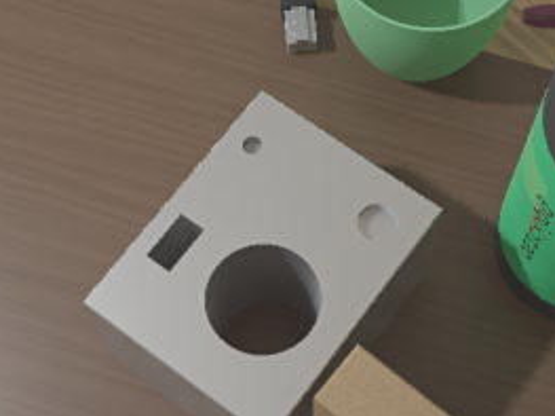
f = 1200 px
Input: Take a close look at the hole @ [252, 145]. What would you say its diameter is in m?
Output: Around 0.007 m
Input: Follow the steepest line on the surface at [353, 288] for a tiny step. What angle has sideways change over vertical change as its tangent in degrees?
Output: Around 90°
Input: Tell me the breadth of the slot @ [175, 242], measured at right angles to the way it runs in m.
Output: Around 0.010 m
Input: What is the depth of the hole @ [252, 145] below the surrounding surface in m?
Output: Around 0.005 m
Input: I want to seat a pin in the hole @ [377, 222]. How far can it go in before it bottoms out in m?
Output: Around 0.004 m
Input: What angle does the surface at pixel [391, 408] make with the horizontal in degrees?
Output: Around 0°
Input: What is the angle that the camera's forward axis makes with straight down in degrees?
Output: Around 22°
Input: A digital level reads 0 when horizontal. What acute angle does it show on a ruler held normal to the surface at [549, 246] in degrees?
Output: Around 0°
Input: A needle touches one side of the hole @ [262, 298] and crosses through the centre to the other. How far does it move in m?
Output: Around 0.036 m
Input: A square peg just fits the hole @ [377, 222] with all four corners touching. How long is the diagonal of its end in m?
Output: Around 0.013 m
